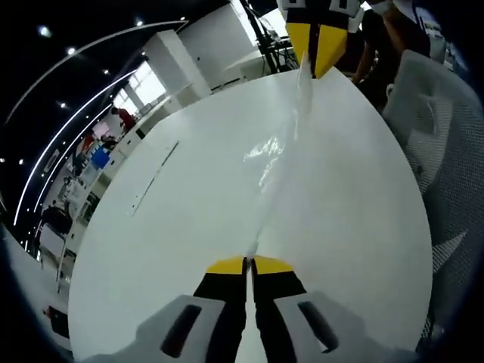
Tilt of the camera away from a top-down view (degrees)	47 degrees
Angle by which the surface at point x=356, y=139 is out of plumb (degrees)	90 degrees
